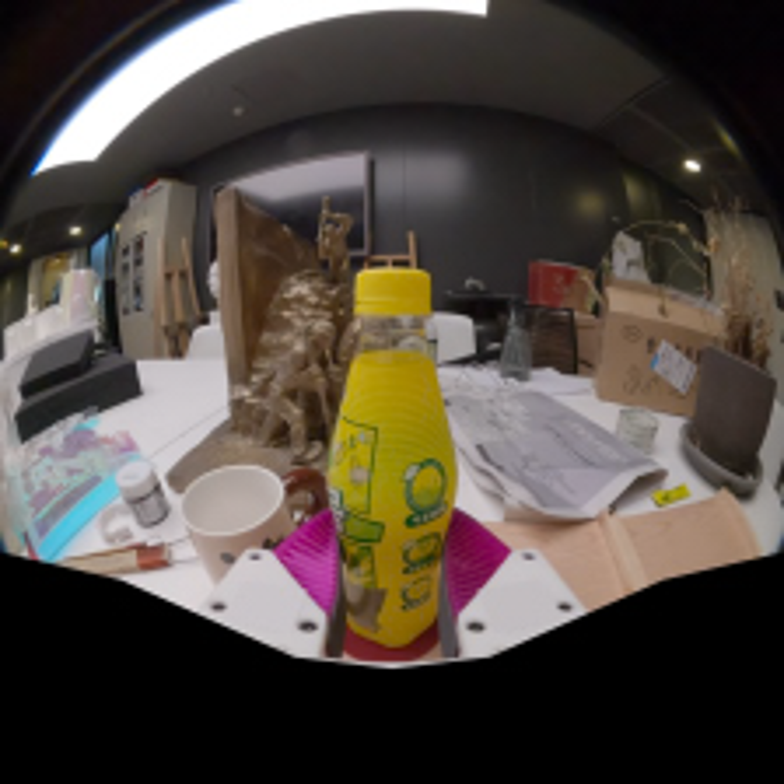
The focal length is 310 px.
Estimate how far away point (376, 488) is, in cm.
10.7
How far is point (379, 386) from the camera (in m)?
0.107
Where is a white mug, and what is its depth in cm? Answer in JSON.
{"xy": [232, 509], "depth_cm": 22.1}
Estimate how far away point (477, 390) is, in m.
0.652
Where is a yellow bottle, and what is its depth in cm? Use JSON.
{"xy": [393, 470], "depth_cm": 10.6}
